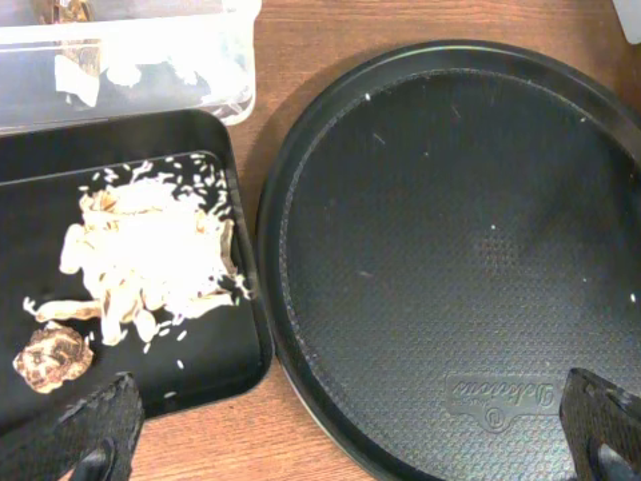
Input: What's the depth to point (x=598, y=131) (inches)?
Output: 14.5 in
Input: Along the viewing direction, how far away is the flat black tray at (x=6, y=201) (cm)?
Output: 30.9 cm
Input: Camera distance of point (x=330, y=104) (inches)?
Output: 13.3 in
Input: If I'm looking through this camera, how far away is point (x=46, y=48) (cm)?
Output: 24.6 cm
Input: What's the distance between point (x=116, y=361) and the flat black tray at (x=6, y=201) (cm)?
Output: 13.5 cm
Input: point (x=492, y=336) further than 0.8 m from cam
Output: no
